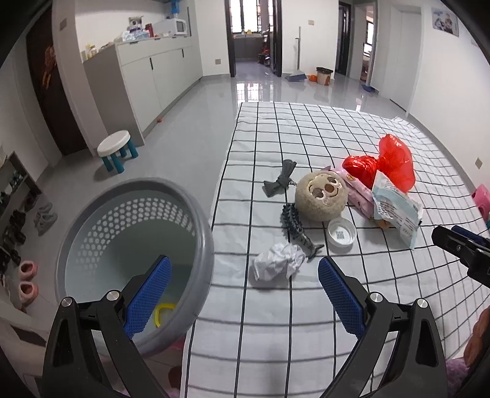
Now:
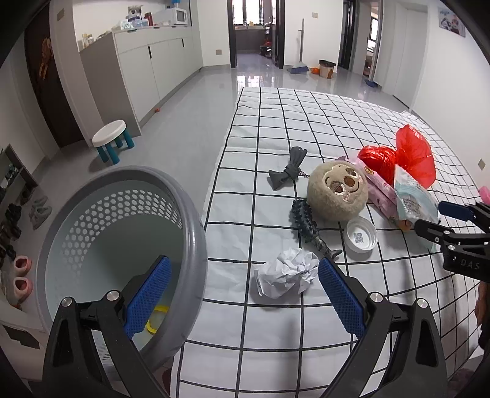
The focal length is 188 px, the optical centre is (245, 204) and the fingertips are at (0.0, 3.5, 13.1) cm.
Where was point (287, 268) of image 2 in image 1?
[276, 256]
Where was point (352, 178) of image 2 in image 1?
[332, 185]
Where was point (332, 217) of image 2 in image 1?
[315, 218]
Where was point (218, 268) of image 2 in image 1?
[223, 259]
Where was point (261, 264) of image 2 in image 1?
[257, 255]
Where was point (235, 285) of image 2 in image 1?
[237, 273]
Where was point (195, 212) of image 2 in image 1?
[203, 215]
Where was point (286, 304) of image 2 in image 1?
[277, 287]
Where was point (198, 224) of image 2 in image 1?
[207, 225]
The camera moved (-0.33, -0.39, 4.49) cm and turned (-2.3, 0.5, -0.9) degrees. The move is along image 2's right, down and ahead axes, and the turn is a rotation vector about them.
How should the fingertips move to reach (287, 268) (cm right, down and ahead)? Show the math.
Match in image 1: (276, 256)
Lens distortion: small
With the camera's turn undone = (276, 256) rotated by (2.3, -0.5, 0.9) degrees = (273, 248)
Disparity in y = 248 - 268 = -20 px
Pixels from centre = 248 - 204 = 44 px
Depth = (focal length · move down - pixels from centre · move ahead) / disparity = (188 · (-0.39) - 44 · 4.49) / (-20) = (-73.32 - 197.56) / (-20) = -270.88 / (-20) = 13.5 cm
Right of the camera ≈ 3.2 cm
Down from the camera ≈ 4.8 cm
Offset = (right, down, depth) - fingertips = (3.2, 4.8, 13.5) - (0.0, 3.5, 13.1) = (3.2, 1.3, 0.4) cm
Between the fingers? maybe
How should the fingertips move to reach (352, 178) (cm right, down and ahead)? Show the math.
Match in image 1: (332, 185)
Lens distortion: too large to triangulate
Depth ≈ 16.9 cm
Right of the camera ≈ 10.9 cm
Down from the camera ≈ -2.8 cm
Offset = (right, down, depth) - fingertips = (10.9, -2.8, 16.9) - (0.0, 3.5, 13.1) = (10.9, -6.3, 3.8) cm
Between the fingers? no
